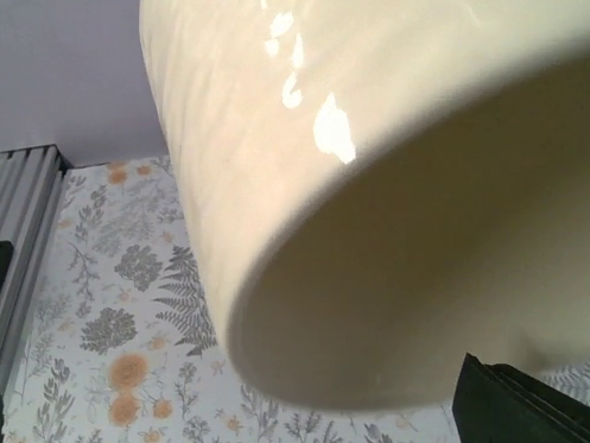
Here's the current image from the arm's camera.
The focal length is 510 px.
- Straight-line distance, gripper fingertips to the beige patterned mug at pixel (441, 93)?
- 7.0cm
